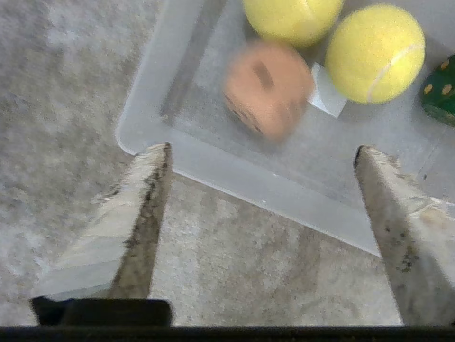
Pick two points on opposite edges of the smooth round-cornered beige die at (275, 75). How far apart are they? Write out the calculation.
Physical span ~ 6.6 cm
Endpoints: (244, 123), (293, 49)
Apparent span = sqrt((293 - 244)**2 + (123 - 49)**2) = 89 px
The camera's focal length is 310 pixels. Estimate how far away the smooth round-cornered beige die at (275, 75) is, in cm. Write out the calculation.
Depth = focal length * physical span / apparent span = 310 * 6.6 / 89 = 23.0 cm
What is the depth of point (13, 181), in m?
0.278
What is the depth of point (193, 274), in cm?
31.1
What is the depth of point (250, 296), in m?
0.322
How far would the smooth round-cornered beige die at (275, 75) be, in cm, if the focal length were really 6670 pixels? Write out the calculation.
Depth = focal length * physical span / apparent span = 6670 * 6.6 / 89 = 494.6 cm
